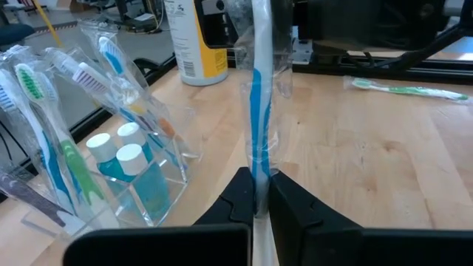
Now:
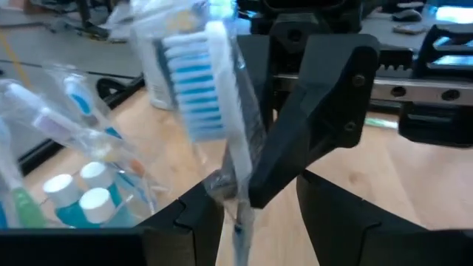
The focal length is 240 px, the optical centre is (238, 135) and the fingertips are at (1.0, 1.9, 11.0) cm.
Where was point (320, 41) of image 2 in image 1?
out of view
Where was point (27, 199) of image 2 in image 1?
[73, 151]
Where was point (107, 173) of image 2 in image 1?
[140, 132]
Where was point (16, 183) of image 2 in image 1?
[64, 136]
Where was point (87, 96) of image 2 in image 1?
[119, 56]
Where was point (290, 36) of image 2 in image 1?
out of view
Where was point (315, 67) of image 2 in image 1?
out of view
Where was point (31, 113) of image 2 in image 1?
[71, 68]
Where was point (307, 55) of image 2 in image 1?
out of view
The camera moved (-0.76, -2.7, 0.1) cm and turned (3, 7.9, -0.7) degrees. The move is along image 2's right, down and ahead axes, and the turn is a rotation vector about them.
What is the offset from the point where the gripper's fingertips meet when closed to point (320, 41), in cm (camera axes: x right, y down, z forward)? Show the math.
Same point in image 1: out of view, so can't triangulate
Depth by eye ≈ 10.8 cm
Right of the camera = (x - centre x) * depth / focal length = (320 - 238) * 10.8 / 240 = 3.7 cm
Down from the camera = (y - centre y) * depth / focal length = (41 - 135) * 10.8 / 240 = -4.2 cm
Offset = (right, down, depth) - fingertips = (3.7, -4.2, 10.8) - (1.0, 1.9, 11.0) = (2.7, -6.1, -0.2) cm
Between the fingers? no
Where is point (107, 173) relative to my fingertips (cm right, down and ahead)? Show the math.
Same point in image 1: (140, 132)
Lens distortion: small
Without the rotation = (140, 132) rotated by (-3, -7.9, 0.7) degrees = (99, 143)
Parallax in y = 143 - 173 = -30 px
Pixels from centre = 143 - 135 = 8 px
Depth = (focal length * move down - pixels from centre * move ahead) / parallax = (240 * (-2.7) - 8 * 0.1) / (-30) = (-648 - 0.8) / (-30) = -648.8 / (-30) = 21.6 cm
Right of the camera = (x - centre x) * depth / focal length = (107 - 238) * 21.6 / 240 = -11.8 cm
Down from the camera = (y - centre y) * depth / focal length = (173 - 135) * 21.6 / 240 = 3.4 cm
Offset = (right, down, depth) - fingertips = (-11.8, 3.4, 21.6) - (1.0, 1.9, 11.0) = (-12.8, 1.5, 10.6) cm
Between the fingers? no
